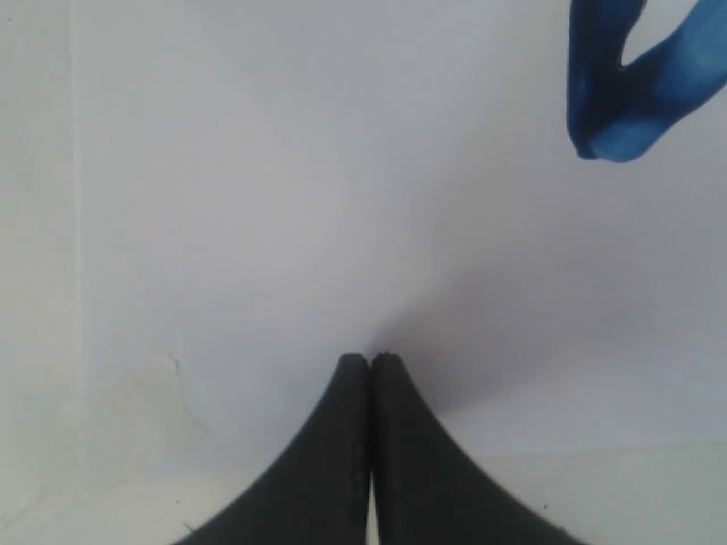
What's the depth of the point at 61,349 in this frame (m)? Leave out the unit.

0.119

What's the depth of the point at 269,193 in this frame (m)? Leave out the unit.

0.124

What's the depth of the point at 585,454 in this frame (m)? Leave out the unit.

0.134

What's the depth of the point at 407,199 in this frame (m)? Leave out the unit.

0.128

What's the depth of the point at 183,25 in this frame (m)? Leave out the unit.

0.122

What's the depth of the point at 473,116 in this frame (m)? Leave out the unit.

0.130

